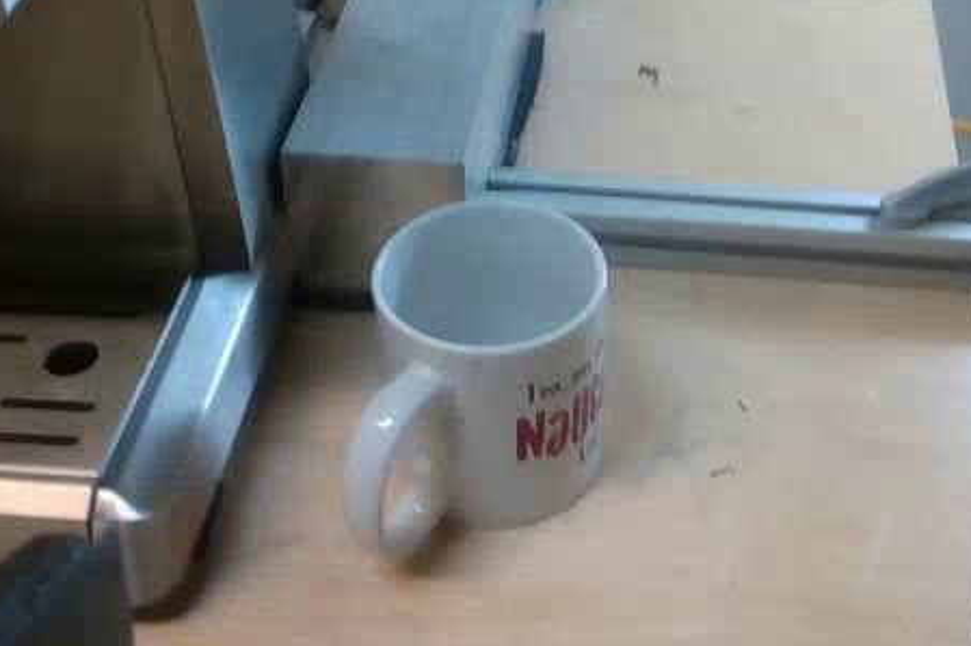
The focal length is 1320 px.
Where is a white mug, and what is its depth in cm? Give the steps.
Position in the image: (483, 433)
Endpoints: (471, 523), (485, 201)
Apparent span = √((485 - 471)² + (523 - 201)²) = 322 px
Actual span ≈ 11.8 cm
Distance = focal length · actual span / apparent span = 1320 · 11.8 / 322 = 48.4 cm
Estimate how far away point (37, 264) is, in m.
0.520
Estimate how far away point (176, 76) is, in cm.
46.9
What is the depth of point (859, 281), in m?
0.589
